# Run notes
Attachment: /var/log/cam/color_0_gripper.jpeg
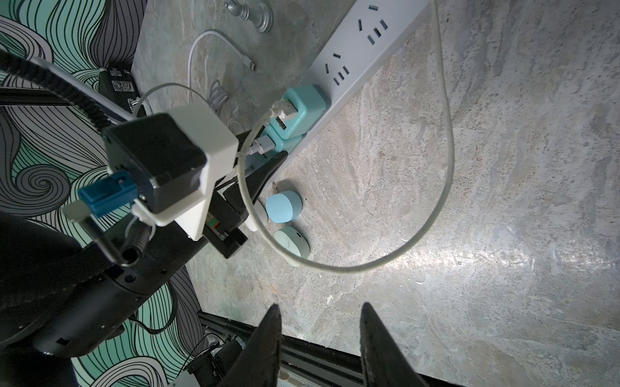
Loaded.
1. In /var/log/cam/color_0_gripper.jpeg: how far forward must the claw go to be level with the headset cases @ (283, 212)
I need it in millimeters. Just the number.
200
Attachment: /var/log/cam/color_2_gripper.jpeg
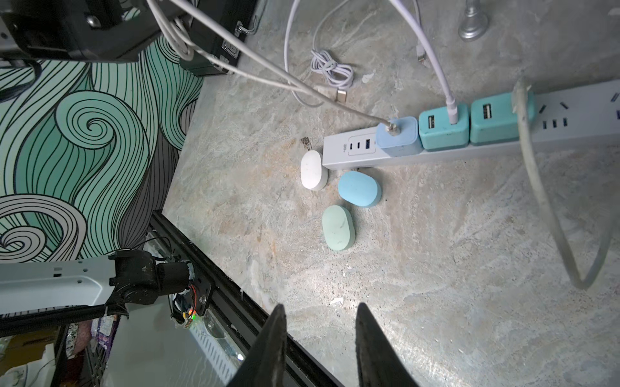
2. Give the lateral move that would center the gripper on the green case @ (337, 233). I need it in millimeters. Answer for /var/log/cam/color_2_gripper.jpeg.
28 right
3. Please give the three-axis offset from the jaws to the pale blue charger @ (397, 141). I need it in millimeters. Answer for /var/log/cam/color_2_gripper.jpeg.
82 right, then 31 up, then 161 forward
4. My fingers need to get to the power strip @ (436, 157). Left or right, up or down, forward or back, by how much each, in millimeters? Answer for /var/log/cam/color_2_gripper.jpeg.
139 right, then 7 up, then 182 forward
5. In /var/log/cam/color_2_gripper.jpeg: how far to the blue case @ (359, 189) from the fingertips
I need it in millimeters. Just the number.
208
